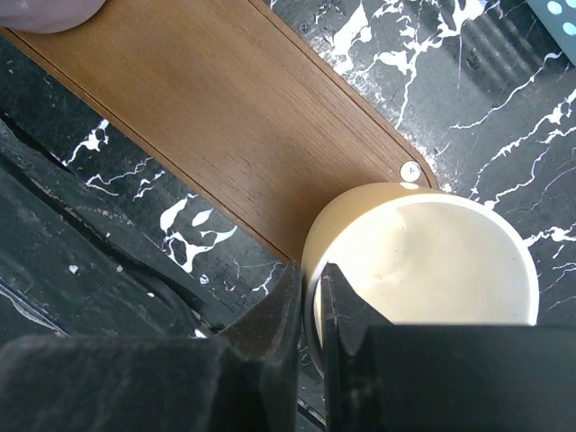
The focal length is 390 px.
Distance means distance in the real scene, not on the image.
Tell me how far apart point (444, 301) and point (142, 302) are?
20.1cm

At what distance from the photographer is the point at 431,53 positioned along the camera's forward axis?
0.229m

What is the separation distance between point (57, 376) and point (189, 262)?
0.236 metres

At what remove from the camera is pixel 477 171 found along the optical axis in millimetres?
245

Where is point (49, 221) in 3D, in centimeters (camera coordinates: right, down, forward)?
(-15.3, 0.4, 26.2)

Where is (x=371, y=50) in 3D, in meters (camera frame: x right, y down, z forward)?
(0.050, -0.098, 0.230)

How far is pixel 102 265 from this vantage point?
269mm

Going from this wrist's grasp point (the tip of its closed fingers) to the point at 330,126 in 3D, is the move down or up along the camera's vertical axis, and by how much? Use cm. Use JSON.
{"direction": "up", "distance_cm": 7.0}

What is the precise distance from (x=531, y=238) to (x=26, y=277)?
0.342m

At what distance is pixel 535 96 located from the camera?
0.233 meters

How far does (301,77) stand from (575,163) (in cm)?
19.0

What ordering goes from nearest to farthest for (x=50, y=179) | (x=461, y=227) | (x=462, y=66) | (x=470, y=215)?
(x=470, y=215) → (x=461, y=227) → (x=462, y=66) → (x=50, y=179)

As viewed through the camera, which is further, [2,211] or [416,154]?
[2,211]

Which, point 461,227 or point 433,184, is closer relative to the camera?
point 461,227

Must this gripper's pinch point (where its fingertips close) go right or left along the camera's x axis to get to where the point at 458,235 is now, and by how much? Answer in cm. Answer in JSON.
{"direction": "right", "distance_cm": 6.0}

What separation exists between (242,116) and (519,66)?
17.2cm

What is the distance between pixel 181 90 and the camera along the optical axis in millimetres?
213

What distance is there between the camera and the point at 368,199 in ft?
0.467

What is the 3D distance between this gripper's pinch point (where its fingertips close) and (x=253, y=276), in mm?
124

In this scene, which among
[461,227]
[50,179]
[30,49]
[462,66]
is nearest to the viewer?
[461,227]

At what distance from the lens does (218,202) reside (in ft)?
0.761

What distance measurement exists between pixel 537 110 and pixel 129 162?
0.850 ft

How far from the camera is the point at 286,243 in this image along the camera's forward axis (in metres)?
0.235

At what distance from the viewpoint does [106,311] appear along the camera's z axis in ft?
0.905

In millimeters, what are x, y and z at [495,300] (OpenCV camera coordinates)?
(78, 32, 140)

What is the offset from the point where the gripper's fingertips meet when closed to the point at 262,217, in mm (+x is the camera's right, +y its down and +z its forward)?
(-25, -20, 84)

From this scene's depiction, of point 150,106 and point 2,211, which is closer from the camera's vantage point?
point 150,106
